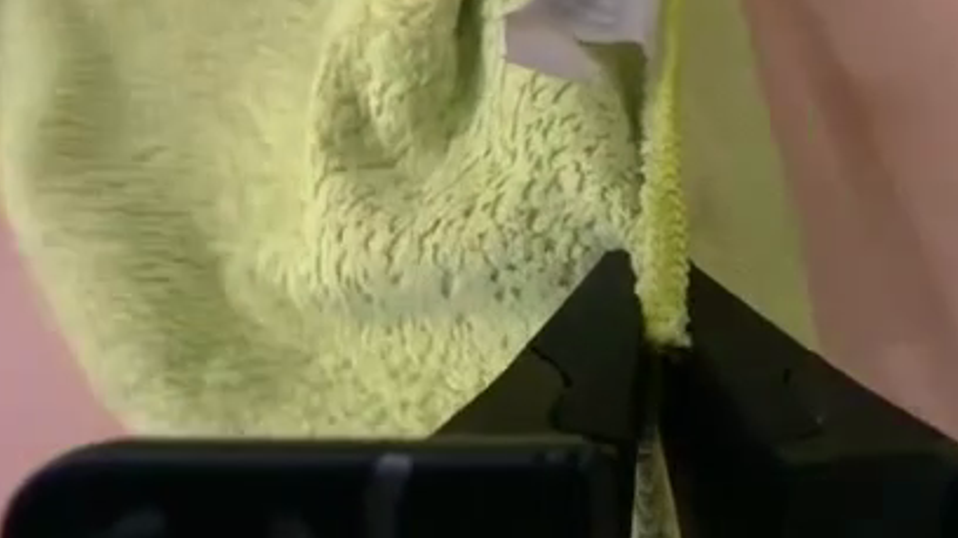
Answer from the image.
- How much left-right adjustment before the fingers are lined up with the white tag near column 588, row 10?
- left: 0.4 inches
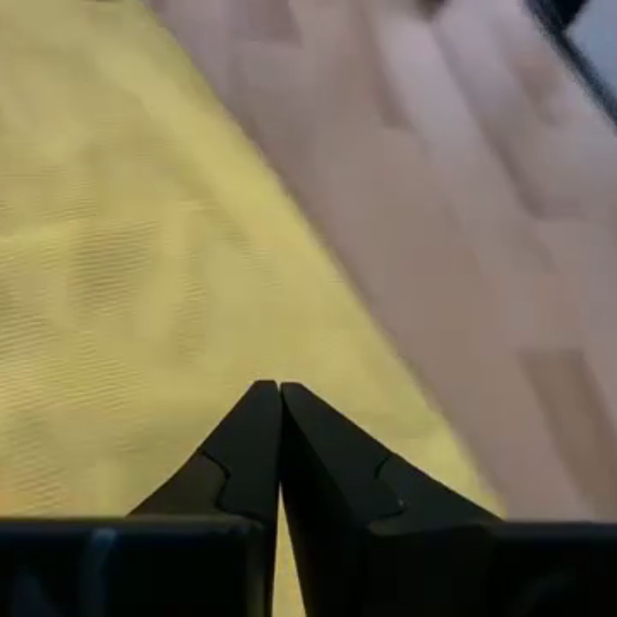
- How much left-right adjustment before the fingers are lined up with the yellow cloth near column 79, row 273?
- left: 2.6 inches
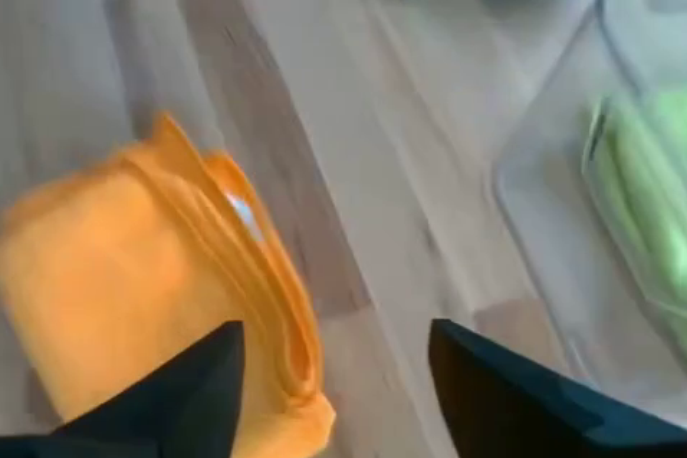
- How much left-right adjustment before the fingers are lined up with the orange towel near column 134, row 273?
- left: 3.2 inches
